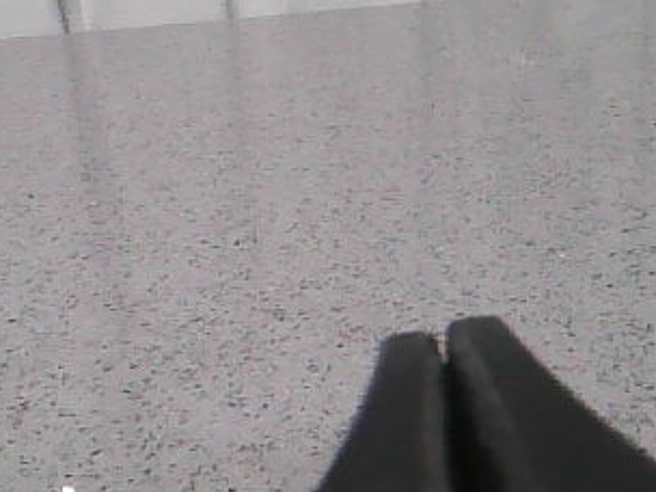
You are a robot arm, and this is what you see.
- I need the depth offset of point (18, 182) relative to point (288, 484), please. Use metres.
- 0.209 m
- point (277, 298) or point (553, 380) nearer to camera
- Point (553, 380)
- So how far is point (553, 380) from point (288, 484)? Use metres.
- 0.194 m
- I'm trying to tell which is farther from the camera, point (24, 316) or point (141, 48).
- Point (141, 48)
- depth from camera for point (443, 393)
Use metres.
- 0.096 m
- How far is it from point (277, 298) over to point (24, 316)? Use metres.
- 0.087 m
